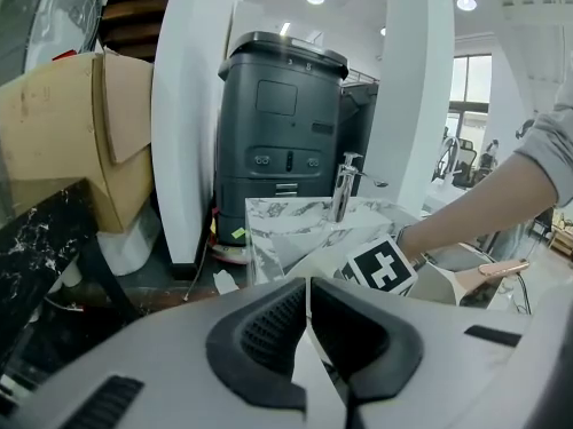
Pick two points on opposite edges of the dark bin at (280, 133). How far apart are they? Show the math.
True size: about 55.9 cm
Edge pixels: (216, 140), (337, 144)
Size in pixels = sqrt((337 - 216)^2 + (144 - 140)^2) = 121 px
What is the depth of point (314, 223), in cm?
42.8
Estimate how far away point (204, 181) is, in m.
0.972
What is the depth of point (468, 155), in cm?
247.4
